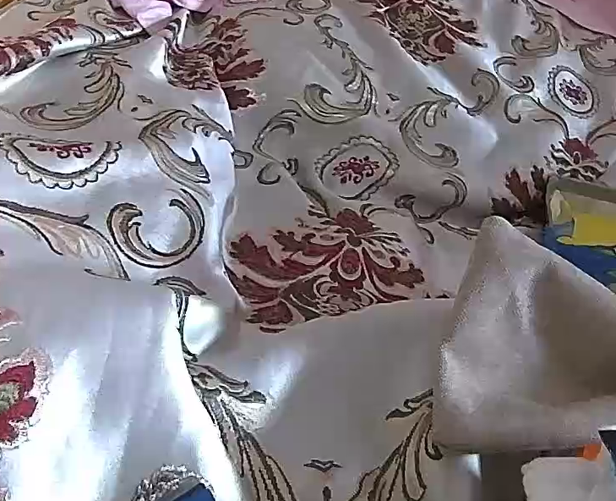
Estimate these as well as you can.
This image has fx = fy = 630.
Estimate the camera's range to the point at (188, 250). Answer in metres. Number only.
0.329
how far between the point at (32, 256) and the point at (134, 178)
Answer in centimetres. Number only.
10.4
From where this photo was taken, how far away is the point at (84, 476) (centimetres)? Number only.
18.5
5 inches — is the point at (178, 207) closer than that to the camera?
no
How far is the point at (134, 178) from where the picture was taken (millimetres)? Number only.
334
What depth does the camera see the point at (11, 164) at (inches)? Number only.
10.8
